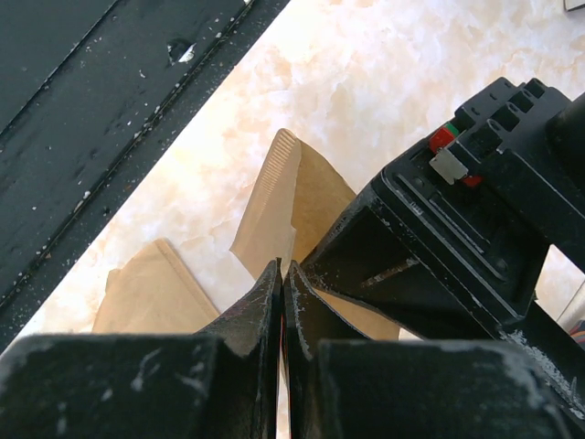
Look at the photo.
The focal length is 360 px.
Is point (292, 312) or is point (130, 165) the farther one from the camera? -> Point (130, 165), by depth.
Is point (566, 69) or is point (159, 239) the farther one from the camera? -> Point (566, 69), by depth.
What distance is point (102, 35) from the camera at? [m] -> Its depth is about 0.235 m.
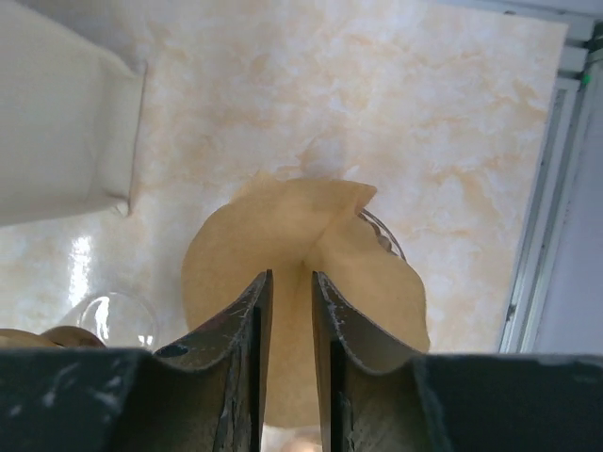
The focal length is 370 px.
Is point (159, 166) or is point (108, 74) the farther one from the camera? -> Point (159, 166), by depth.
What distance is point (513, 223) from the camera at? [m] -> Its depth is about 0.360 m.
